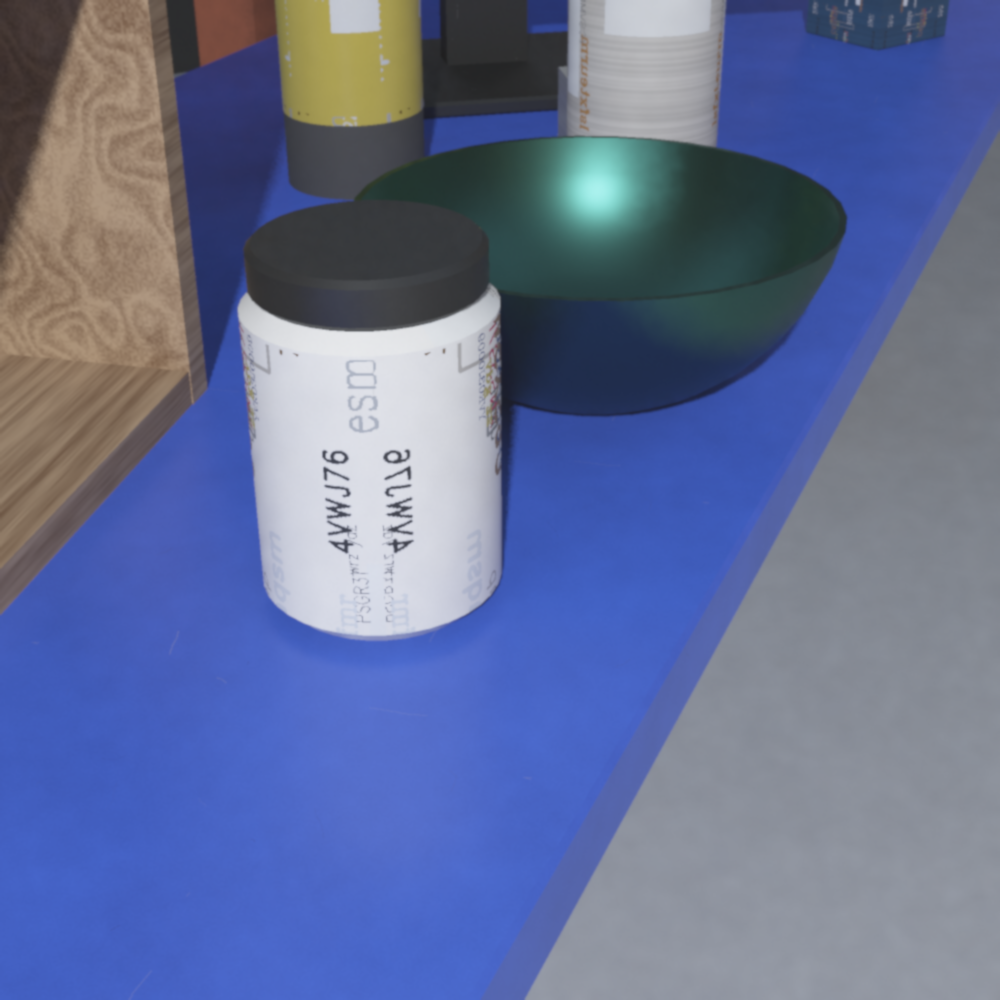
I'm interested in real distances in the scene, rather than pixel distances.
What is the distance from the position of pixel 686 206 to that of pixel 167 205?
0.767ft

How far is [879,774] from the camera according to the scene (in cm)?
163.6

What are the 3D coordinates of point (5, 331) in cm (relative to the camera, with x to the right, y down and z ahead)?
(-19.8, -6.7, 62.7)

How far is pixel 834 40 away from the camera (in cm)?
114.5

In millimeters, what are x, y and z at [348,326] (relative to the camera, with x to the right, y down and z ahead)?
(-41, -47, 425)

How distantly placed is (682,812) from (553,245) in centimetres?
99.7

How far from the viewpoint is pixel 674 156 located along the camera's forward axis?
27.23 inches

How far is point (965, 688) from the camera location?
176.5cm

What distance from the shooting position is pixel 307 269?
1.403ft

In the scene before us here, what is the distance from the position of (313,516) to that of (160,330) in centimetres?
18.8

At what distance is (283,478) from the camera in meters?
0.46

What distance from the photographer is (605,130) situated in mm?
788

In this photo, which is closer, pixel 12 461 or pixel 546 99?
pixel 12 461

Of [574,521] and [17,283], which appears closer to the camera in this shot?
[574,521]

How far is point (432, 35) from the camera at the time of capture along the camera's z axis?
3.826ft

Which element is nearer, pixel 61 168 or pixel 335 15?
pixel 61 168

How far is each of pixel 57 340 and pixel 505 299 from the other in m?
0.20
